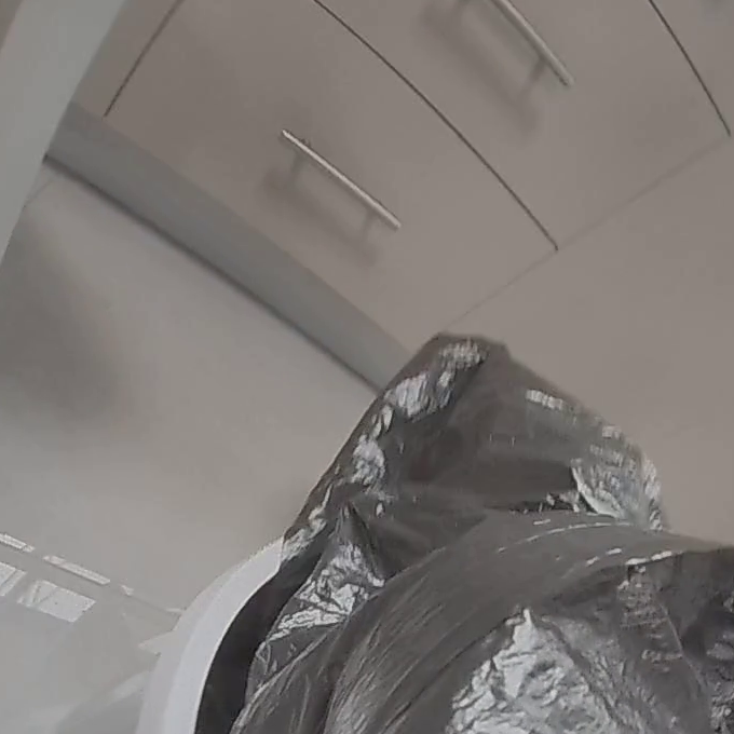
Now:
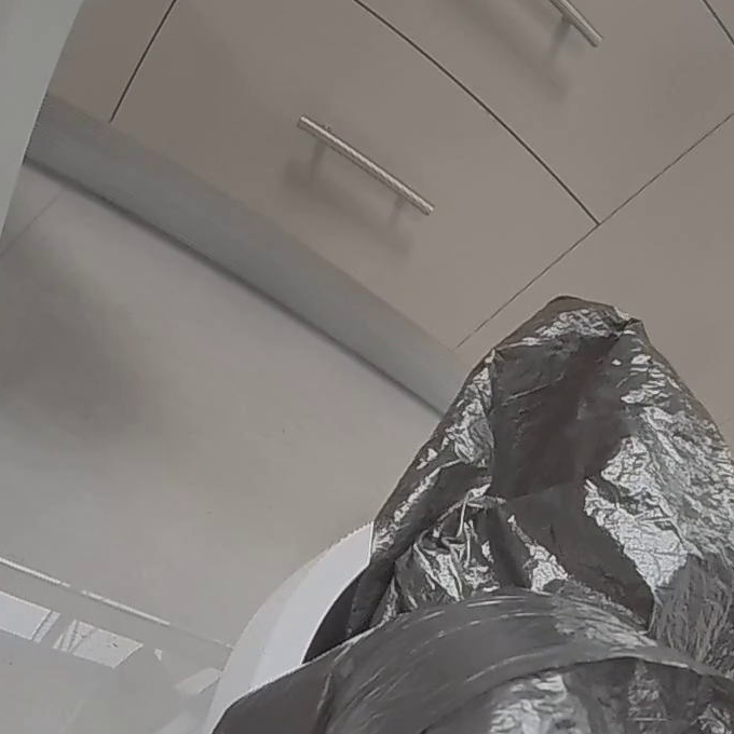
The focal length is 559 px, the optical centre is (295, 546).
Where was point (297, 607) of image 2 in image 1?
[228, 591]
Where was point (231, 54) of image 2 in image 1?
[223, 65]
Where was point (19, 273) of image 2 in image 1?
[10, 260]
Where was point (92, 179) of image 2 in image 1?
[84, 167]
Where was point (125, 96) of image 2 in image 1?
[120, 96]
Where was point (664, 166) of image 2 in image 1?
[625, 201]
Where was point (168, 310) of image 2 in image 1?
[148, 300]
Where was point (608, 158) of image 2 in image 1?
[572, 189]
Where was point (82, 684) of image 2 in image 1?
[53, 645]
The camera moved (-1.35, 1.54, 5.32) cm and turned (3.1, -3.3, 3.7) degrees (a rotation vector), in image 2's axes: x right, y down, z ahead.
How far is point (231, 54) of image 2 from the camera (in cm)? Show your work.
In image 1: (223, 65)
Lens distortion: too large to triangulate
Estimated depth ≈ 39.7 cm
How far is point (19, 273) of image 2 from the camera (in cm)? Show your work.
In image 1: (10, 260)
Lens distortion: too large to triangulate
Estimated depth ≈ 45.9 cm
